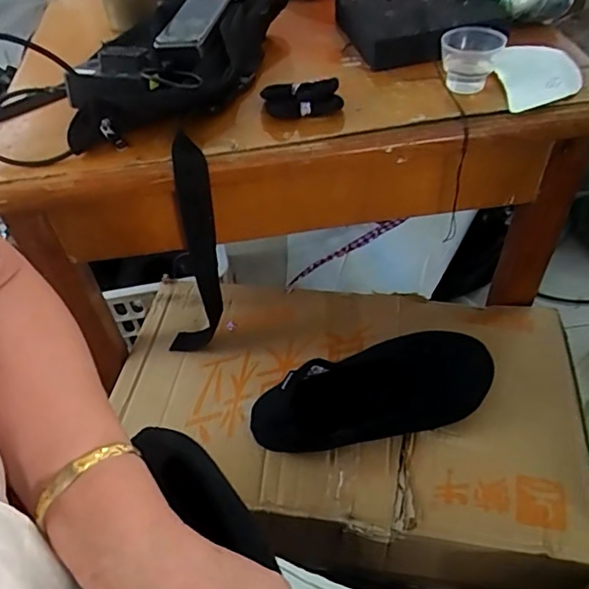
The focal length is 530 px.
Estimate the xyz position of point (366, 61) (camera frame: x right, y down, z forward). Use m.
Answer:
(0.076, -0.247, 0.573)

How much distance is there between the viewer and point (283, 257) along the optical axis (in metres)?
1.164

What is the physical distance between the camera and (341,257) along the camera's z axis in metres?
1.032

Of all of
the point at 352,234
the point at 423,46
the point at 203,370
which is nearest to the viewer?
the point at 423,46

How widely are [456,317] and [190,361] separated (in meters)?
0.344

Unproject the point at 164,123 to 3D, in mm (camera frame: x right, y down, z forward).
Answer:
(-124, -163, 506)

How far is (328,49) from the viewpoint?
1.966ft

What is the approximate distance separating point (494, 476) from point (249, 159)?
400mm

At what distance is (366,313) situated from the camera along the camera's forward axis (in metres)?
0.696

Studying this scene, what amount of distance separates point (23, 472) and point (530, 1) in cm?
64.6

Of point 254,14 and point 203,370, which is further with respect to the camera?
point 203,370

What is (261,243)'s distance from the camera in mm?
1180

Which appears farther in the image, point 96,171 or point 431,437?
point 431,437

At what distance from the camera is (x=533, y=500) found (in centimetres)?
54.0

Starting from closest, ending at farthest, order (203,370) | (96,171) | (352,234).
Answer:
(96,171) → (203,370) → (352,234)

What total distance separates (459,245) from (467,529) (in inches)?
23.50

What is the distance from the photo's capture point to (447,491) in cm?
55.3

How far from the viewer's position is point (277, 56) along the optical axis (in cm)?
59.1

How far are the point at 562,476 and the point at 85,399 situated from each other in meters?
0.478

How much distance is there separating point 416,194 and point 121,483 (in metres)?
0.409

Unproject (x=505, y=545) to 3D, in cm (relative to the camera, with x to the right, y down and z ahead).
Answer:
(20.9, 24.9, 53.2)

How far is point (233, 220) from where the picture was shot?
534mm

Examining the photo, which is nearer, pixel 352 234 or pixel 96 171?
pixel 96 171
